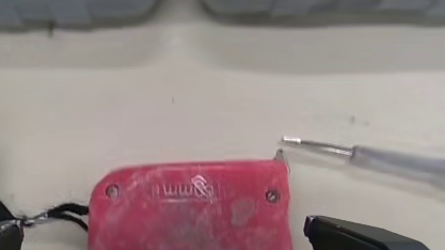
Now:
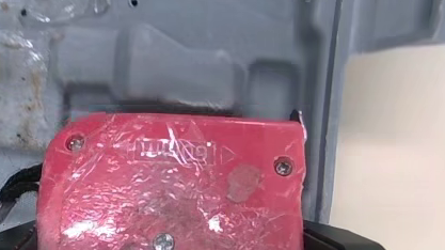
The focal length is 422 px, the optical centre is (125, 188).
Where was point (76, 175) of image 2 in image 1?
moved
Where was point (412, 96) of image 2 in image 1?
out of view
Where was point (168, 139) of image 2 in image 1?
moved
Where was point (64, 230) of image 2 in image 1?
moved
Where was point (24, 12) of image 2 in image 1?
out of view
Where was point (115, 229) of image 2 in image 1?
moved
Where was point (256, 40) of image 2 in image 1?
out of view
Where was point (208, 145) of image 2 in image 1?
moved
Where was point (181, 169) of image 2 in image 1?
moved
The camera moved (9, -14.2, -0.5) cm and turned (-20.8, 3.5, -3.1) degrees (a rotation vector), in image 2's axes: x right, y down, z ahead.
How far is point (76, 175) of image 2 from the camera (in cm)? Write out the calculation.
Same point in image 1: it moved, so can't triangulate
Depth by eye ≈ 9.0 cm
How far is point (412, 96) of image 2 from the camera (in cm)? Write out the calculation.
Same point in image 1: out of view, so can't triangulate
Depth by eye ≈ 11.9 cm
